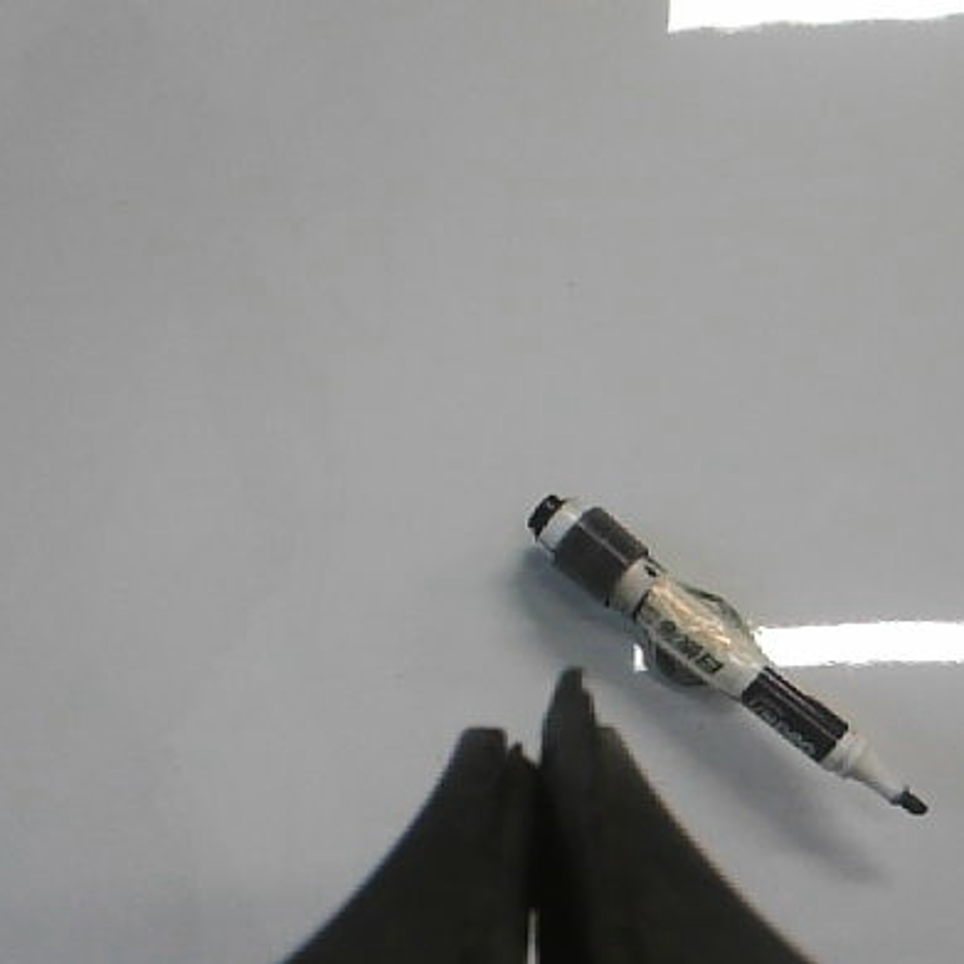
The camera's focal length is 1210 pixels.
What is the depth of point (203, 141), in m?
0.40
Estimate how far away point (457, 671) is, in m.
0.37
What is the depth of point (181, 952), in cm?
35.3
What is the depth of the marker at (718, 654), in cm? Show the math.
True span ≈ 13.7 cm
Opposite edges: (533, 516), (926, 809)
Apparent span = √((926 − 533)² + (809 − 516)²) = 490 px
Distance = focal length × true span ÷ apparent span = 1210 × 13.7 ÷ 490 = 33.8 cm
